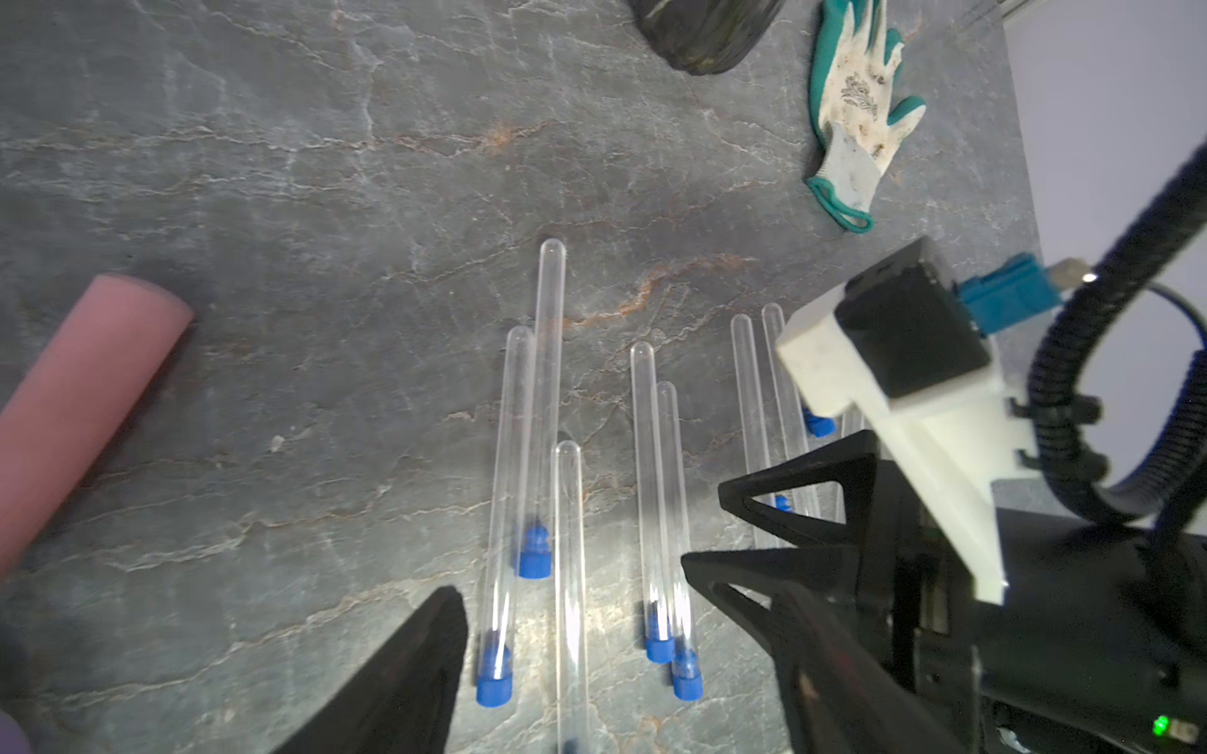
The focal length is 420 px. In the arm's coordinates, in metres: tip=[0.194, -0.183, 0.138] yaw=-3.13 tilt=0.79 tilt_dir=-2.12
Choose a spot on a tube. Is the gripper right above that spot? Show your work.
Tube: at (496, 624)
Going straight down, the gripper lands at: (488, 528)
Offset right in the picture ≈ 0.006 m
Offset up in the picture ≈ -0.040 m
Picture right, in the arm's axes = (cos(yaw), sin(yaw)) = (cos(-3.13), sin(-3.13)) = (-1.000, -0.012)
Picture up, in the arm's axes = (-sin(yaw), cos(yaw)) = (0.012, -1.000)
Move = offset right · picture right + offset up · picture up = 0.006 · (-1.000, -0.012) + (-0.040) · (0.012, -1.000) = (-0.006, 0.040) m
Target = tip + move = (0.194, -0.183) + (-0.006, 0.040) = (0.188, -0.143) m
Length of the move = √((-0.006)² + 0.040²) = 0.040 m
Lined up (within 0.02 m)? 0.040 ≥ 0.02, so no
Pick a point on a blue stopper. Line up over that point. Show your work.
Blue stopper: at (538, 553)
Going straight down, the gripper lands at: (488, 528)
Offset right in the picture ≈ 0.023 m
Offset up in the picture ≈ -0.011 m
Picture right, in the arm's axes = (cos(yaw), sin(yaw)) = (cos(-3.13), sin(-3.13)) = (-1.000, -0.012)
Picture up, in the arm's axes = (-sin(yaw), cos(yaw)) = (0.012, -1.000)
Move = offset right · picture right + offset up · picture up = 0.023 · (-1.000, -0.012) + (-0.011) · (0.012, -1.000) = (-0.023, 0.011) m
Target = tip + move = (0.194, -0.183) + (-0.023, 0.011) = (0.171, -0.172) m
Length of the move = √((-0.023)² + 0.011²) = 0.025 m
Already lined up (within 0.02 m)? 0.025 ≥ 0.02, so no
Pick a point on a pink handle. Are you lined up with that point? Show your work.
Pink handle: at (115, 338)
Going straight down, the gripper lands at: (488, 528)
Offset right in the picture ≈ -0.127 m
Offset up in the picture ≈ 0.067 m
Picture right, in the arm's axes = (cos(yaw), sin(yaw)) = (cos(-3.13), sin(-3.13)) = (-1.000, -0.012)
Picture up, in the arm's axes = (-sin(yaw), cos(yaw)) = (0.012, -1.000)
Move = offset right · picture right + offset up · picture up = -0.127 · (-1.000, -0.012) + 0.067 · (0.012, -1.000) = (0.128, -0.065) m
Target = tip + move = (0.194, -0.183) + (0.128, -0.065) = (0.322, -0.248) m
Length of the move = √(0.128² + (-0.065)²) = 0.144 m
Lined up (within 0.02 m)? 0.144 ≥ 0.02, so no
